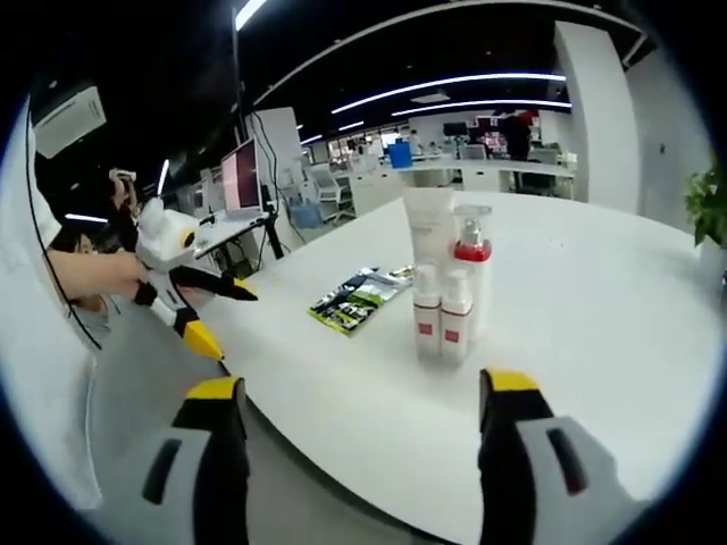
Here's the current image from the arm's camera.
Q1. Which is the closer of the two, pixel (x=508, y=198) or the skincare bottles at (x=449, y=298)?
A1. The skincare bottles at (x=449, y=298).

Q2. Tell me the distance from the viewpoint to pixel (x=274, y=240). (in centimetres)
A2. 85.2 cm.

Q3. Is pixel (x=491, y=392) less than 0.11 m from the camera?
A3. Yes.

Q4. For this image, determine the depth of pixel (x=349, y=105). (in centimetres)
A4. 421.6 cm.

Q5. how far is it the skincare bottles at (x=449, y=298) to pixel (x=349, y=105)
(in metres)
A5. 5.392 m.

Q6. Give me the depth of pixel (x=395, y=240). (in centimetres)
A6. 62.3 cm.

